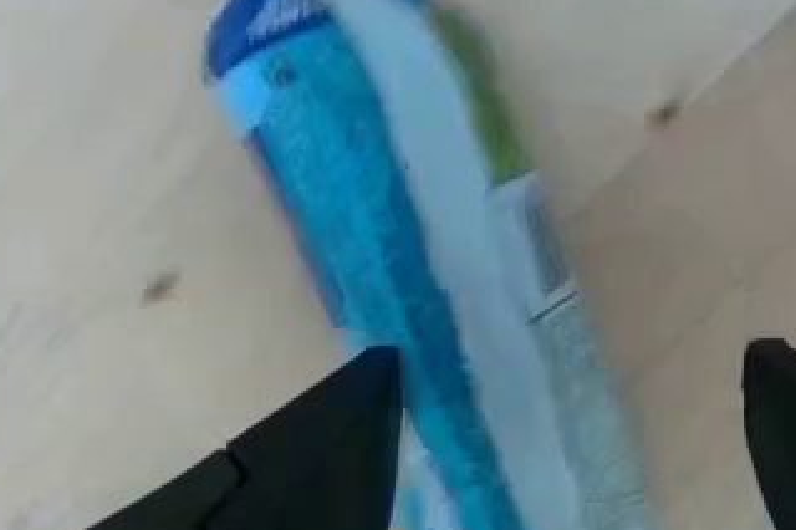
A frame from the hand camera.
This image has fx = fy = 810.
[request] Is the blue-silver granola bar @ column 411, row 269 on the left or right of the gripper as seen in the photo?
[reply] Left, that's it.
